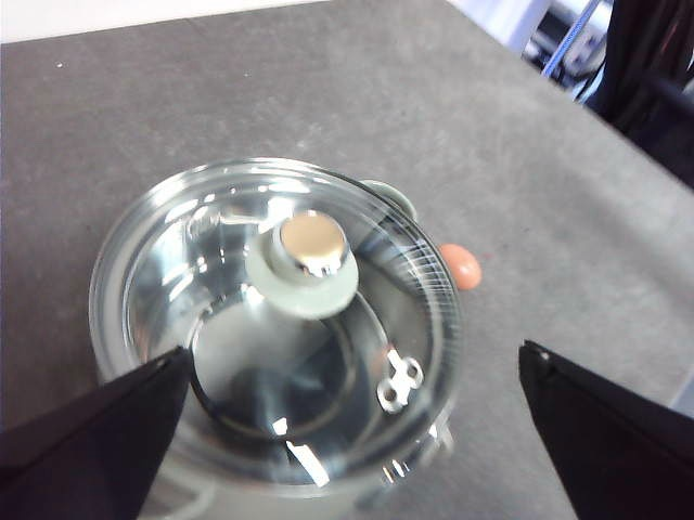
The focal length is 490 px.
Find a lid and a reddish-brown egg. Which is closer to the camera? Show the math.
Lid: at (309, 298), depth ≈ 28.9 cm
Reddish-brown egg: at (463, 265), depth ≈ 53.1 cm
Compare the depths: 28.9 < 53.1
Answer: lid
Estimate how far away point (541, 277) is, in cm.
60.5
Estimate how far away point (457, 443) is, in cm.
44.8
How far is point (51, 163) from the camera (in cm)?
50.1
